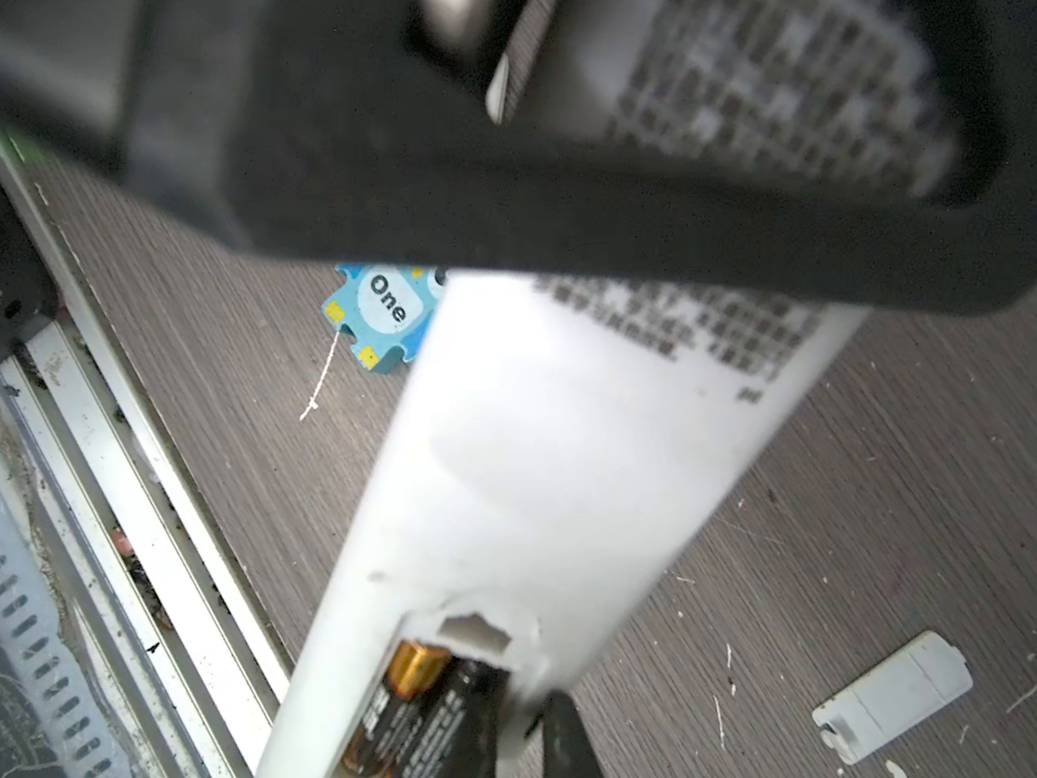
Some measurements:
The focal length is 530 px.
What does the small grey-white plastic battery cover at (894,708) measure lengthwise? roughly 2.5 in
